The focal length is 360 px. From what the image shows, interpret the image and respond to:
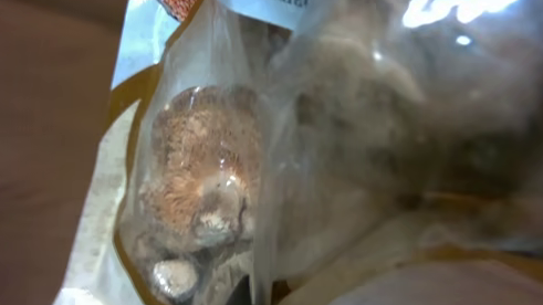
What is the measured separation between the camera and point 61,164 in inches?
15.98

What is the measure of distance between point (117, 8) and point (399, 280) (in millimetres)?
473

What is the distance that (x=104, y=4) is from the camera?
479 millimetres

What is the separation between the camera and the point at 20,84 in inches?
18.13

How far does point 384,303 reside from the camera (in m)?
0.34

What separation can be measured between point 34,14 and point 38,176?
27.2 cm

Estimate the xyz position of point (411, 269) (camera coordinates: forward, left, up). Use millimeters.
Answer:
(350, -138, -115)

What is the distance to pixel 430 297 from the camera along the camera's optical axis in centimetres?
34.2

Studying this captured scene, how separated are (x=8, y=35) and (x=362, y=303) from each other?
0.57 meters

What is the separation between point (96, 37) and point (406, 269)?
49.1 cm

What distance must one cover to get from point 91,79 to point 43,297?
10.61 inches

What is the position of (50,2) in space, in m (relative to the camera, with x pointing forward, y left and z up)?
(0.510, 0.315, 0.213)

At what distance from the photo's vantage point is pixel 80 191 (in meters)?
0.39

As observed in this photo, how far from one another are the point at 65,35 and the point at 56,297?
356 millimetres

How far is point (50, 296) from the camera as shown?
338 millimetres

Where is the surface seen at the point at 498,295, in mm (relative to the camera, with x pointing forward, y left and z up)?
(343, -220, -139)

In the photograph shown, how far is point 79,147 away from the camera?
16.40 inches

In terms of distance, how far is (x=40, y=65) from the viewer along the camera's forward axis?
1.562 feet
